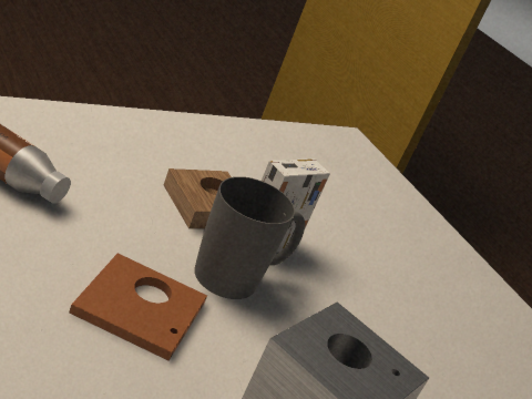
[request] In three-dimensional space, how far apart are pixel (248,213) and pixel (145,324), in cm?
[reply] 17.4
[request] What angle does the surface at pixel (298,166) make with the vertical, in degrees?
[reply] 90
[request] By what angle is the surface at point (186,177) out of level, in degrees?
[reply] 0
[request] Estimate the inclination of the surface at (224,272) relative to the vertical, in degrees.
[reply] 4
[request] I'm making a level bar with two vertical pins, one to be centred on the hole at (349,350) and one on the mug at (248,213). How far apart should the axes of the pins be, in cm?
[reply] 17.9
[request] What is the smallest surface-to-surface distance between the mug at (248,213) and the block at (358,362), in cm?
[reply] 8.7
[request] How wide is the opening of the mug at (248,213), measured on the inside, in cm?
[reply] 7.5
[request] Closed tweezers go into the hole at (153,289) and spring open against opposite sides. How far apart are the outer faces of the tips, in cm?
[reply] 3.6
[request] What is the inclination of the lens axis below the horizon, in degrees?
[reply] 29
